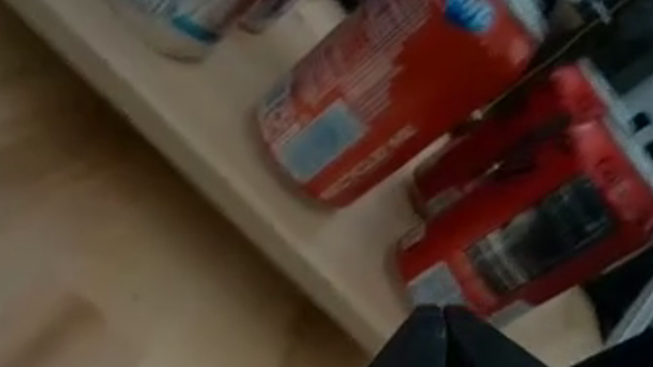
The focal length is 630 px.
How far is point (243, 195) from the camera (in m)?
0.259
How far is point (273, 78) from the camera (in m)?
0.343
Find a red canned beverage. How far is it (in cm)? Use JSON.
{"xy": [432, 47], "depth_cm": 23.5}
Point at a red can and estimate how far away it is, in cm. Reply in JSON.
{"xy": [457, 169], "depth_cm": 36.6}
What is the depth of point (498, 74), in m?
0.245
